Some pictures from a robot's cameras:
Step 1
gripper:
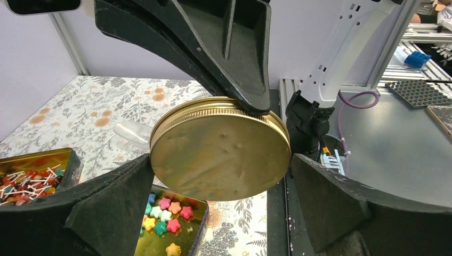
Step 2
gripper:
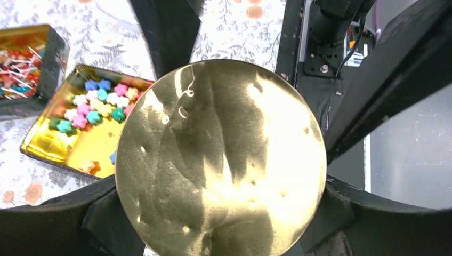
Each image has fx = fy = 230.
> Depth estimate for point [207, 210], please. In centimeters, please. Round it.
8 centimetres
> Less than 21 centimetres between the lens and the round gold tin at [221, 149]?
yes
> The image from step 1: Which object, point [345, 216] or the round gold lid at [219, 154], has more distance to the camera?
the round gold lid at [219, 154]
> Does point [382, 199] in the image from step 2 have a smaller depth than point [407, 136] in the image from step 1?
yes
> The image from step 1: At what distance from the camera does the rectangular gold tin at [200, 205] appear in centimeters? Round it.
43 centimetres
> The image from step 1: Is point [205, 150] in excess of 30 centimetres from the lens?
no
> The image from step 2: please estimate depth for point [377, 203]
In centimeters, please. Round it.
7 centimetres
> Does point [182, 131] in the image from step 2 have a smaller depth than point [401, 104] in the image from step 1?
yes
